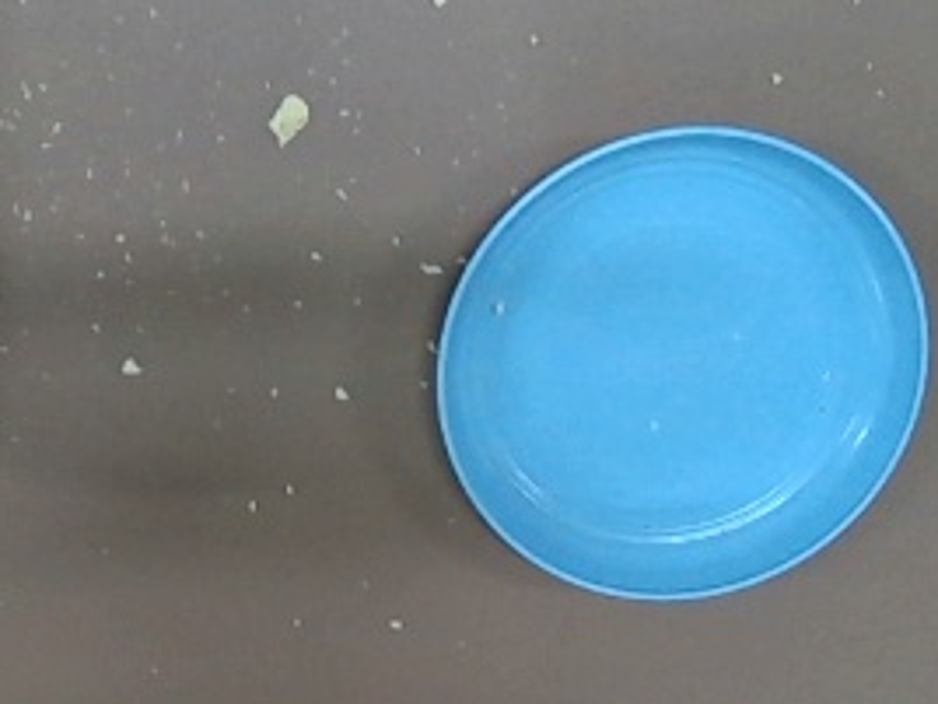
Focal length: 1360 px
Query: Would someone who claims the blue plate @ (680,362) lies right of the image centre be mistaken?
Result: No.
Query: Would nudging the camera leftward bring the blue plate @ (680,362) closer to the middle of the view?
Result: No.
